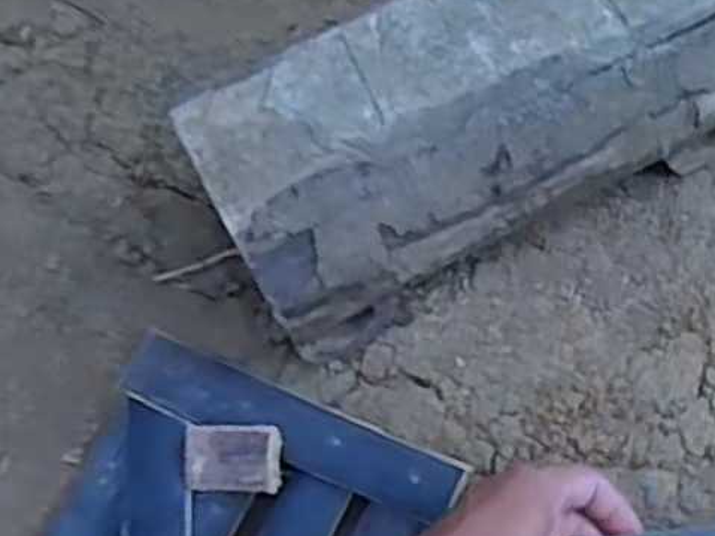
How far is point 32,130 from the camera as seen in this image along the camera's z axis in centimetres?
69.1

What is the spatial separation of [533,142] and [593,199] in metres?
0.094

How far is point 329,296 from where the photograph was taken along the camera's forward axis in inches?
20.99

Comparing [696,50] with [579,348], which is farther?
[579,348]

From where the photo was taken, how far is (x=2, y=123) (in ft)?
2.286

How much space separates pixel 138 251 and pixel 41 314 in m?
0.066

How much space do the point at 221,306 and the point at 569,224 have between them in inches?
8.07

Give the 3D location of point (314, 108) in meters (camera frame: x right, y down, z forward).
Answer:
(-0.017, -0.077, 0.515)

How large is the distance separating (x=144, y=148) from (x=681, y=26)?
0.334 meters

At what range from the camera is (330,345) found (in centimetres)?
57.5

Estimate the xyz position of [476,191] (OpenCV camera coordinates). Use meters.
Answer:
(0.062, -0.039, 0.524)

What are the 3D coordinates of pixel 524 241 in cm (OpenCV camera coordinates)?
(9.8, -1.6, 59.4)

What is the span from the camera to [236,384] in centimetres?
57.2

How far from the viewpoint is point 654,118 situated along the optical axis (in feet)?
1.717

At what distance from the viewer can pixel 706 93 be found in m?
0.520

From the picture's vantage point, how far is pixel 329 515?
542 mm

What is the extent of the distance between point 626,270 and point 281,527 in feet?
0.767

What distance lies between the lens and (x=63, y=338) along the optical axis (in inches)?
25.43

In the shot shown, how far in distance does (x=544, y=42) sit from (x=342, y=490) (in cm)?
24.9
